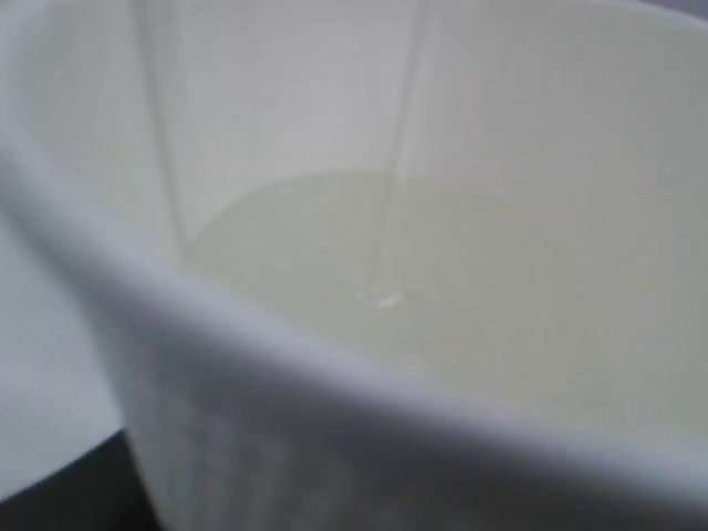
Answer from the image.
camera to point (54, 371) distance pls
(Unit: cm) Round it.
about 24 centimetres
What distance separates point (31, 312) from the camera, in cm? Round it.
about 27 centimetres
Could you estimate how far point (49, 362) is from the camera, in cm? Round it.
about 25 centimetres
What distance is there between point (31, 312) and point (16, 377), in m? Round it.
about 0.04 metres
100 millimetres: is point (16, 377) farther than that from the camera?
yes
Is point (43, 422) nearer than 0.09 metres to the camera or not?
no
